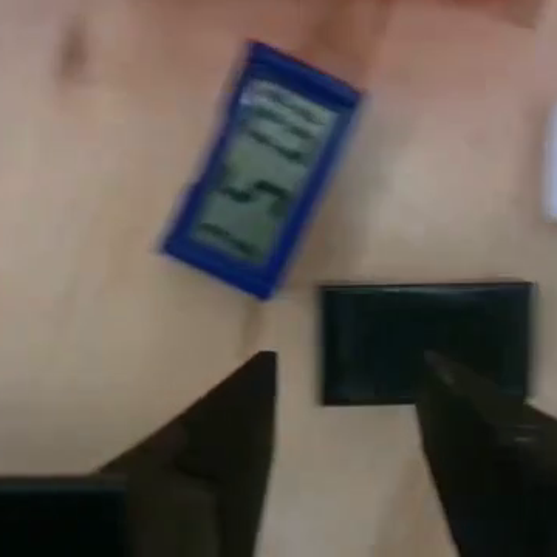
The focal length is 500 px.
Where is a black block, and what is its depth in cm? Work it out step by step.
Position in the image: (426, 341)
Edges: (321, 344), (531, 342)
Span in pixels = sqrt((531 - 321)^2 + (344 - 342)^2) = 210 px
Real span: about 5.9 cm
Distance from the camera = focal length * real span / span in pixels = 500 * 5.9 / 210 = 14.0 cm
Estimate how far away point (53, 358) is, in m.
0.152
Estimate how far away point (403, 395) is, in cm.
14.1
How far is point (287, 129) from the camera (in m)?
0.135
